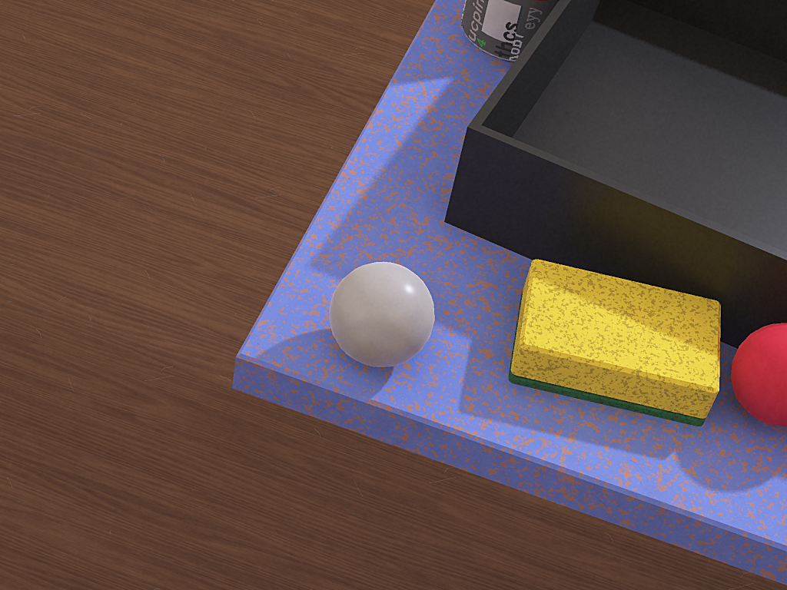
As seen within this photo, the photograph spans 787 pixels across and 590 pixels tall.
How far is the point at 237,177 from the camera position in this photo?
2.077 metres

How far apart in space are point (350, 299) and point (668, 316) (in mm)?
183

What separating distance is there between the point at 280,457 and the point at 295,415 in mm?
67

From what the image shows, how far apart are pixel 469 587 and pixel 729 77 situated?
794 millimetres

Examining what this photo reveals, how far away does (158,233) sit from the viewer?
6.488 ft

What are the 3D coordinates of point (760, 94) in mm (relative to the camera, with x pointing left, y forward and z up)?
(-256, 1044, 139)

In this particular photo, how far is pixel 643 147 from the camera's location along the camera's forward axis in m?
0.984

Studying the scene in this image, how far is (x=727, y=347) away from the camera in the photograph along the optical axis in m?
0.870

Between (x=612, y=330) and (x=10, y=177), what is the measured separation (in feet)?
4.456

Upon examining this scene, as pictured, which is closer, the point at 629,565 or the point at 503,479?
the point at 503,479

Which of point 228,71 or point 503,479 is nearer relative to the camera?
point 503,479

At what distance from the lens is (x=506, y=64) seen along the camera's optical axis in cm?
102.9

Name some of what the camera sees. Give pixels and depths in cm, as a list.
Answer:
- sponge (617,343): 81.5 cm

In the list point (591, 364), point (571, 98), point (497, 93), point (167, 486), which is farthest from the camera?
point (167, 486)

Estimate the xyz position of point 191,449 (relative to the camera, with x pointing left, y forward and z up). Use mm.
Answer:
(234, 1742, -179)

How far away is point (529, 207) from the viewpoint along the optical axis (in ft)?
2.862

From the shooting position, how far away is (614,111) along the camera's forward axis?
1005 millimetres

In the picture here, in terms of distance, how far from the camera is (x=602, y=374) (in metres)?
0.807
